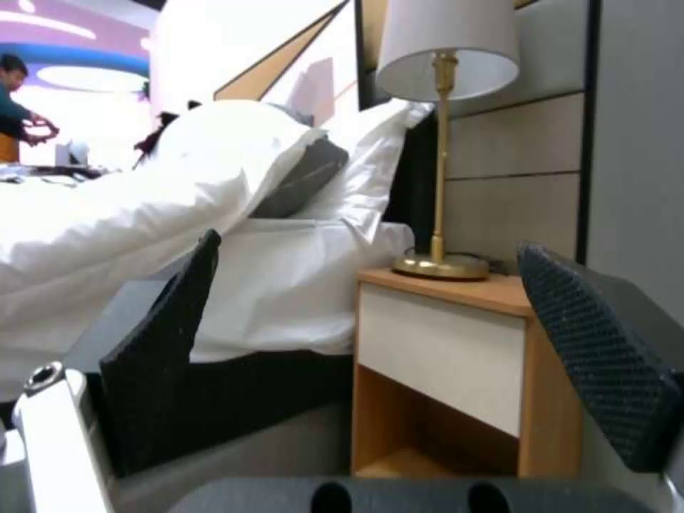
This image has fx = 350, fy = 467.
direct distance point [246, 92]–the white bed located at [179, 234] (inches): 60.4
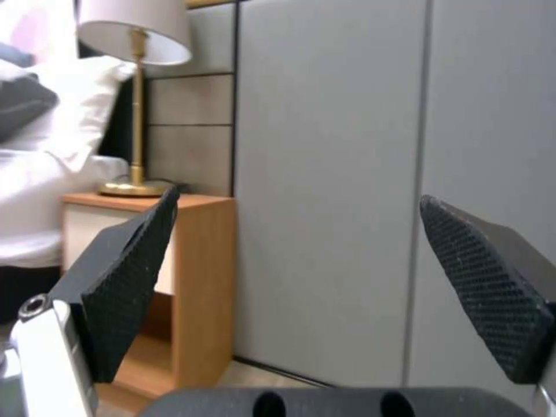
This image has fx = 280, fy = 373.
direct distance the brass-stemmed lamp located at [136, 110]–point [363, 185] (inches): 27.4
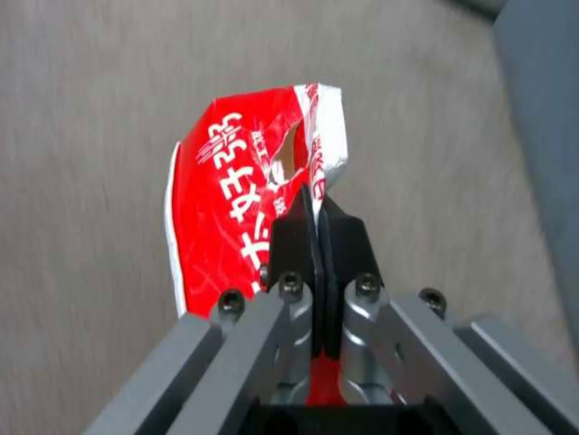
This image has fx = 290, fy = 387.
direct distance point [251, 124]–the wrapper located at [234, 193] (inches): 1.2
